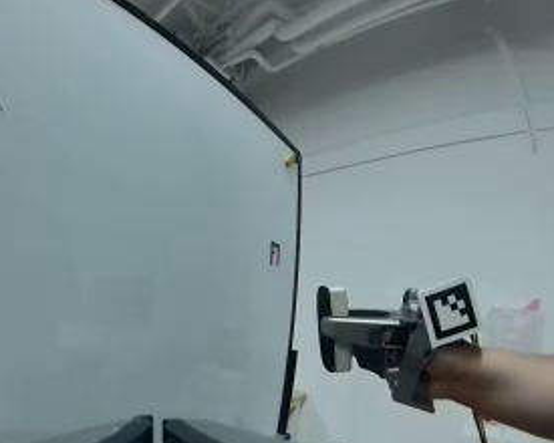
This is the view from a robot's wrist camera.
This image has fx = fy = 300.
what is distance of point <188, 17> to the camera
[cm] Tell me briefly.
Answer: 211 cm, roughly.
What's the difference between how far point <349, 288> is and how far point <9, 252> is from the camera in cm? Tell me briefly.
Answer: My estimate is 169 cm.
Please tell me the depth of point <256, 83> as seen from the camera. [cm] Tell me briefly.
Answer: I'd estimate 279 cm.
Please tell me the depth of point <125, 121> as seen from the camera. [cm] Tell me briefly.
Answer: Roughly 39 cm from the viewpoint.
